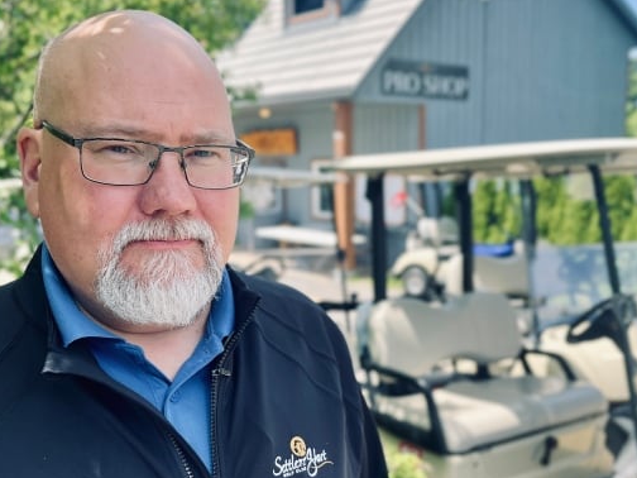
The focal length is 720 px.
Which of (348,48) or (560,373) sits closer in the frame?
(560,373)

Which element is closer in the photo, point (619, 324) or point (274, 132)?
point (619, 324)

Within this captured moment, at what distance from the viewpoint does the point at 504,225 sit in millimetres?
13670

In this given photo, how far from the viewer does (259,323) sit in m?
1.63

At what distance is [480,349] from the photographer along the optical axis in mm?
4192

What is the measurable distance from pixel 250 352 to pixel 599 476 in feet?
9.73

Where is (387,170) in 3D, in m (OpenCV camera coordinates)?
(0.40, -0.40, 4.18)

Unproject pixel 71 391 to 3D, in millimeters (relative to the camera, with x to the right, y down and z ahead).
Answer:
(-428, 264, 1273)

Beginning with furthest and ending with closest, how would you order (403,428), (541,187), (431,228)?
(541,187)
(431,228)
(403,428)

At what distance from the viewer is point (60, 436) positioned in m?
1.23

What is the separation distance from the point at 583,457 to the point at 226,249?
2.99m

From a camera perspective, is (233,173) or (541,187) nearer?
(233,173)

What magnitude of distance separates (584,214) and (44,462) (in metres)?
12.8

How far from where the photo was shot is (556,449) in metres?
3.68

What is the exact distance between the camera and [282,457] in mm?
1416

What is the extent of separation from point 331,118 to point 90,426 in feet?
47.8

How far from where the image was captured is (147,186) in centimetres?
138

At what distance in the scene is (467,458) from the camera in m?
3.41

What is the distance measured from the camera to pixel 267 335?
1617 millimetres

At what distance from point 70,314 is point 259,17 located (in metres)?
15.8

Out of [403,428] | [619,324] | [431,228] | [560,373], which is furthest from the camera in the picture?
[431,228]

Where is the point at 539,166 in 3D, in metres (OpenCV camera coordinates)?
(1.26, -0.42, 4.07)

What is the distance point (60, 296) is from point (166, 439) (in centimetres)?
34
